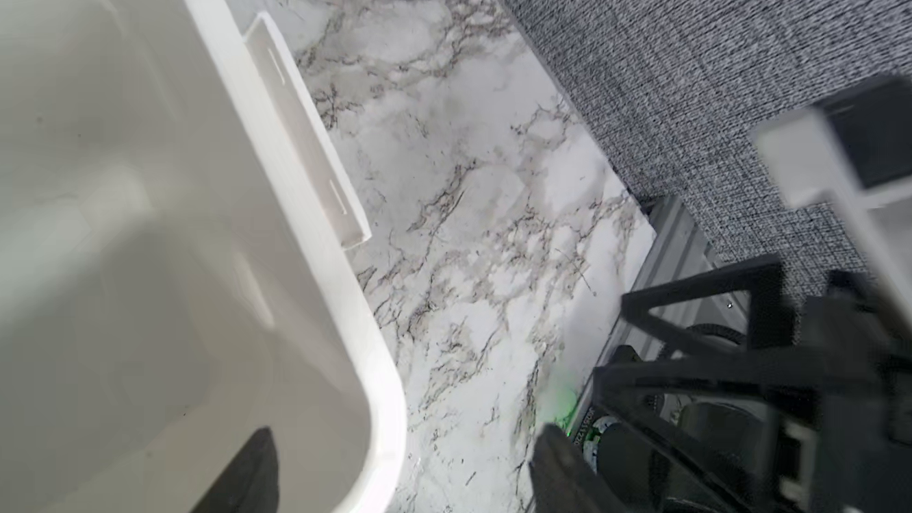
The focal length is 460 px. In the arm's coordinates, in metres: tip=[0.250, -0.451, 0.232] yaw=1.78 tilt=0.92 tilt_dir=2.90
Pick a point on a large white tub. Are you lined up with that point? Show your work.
Large white tub: pixel (44, 288)
Spot straight below the gripper: (216, 397)
Offset right in the image ≈ -0.094 m
Offset up in the image ≈ 0.055 m
Image right, in the arm's axes = (cos(yaw), sin(yaw)) = (cos(1.78), sin(1.78)) = (-0.208, 0.978)
Image up, in the arm's axes = (-sin(yaw), cos(yaw)) = (-0.978, -0.208)
Move = offset right · image right + offset up · image up = -0.094 · (-0.208, 0.978) + 0.055 · (-0.978, -0.208) = (-0.034, -0.103) m
Target = tip + move = (0.250, -0.451) + (-0.034, -0.103) = (0.216, -0.554) m
Distance to move = √((-0.034)² + (-0.103)²) = 0.108 m
Lined up (within 0.02 m)? 0.108 ≥ 0.02, so no
